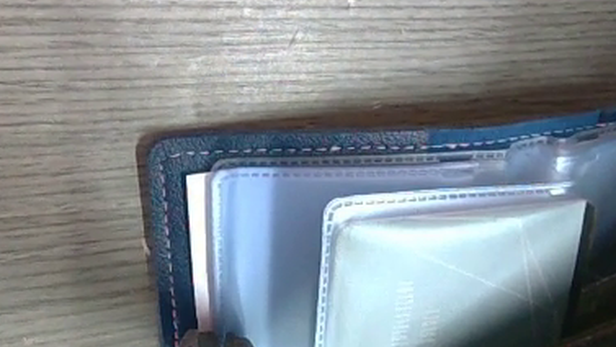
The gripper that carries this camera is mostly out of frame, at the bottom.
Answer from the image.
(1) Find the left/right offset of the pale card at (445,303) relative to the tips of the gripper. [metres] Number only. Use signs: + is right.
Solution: 0.051
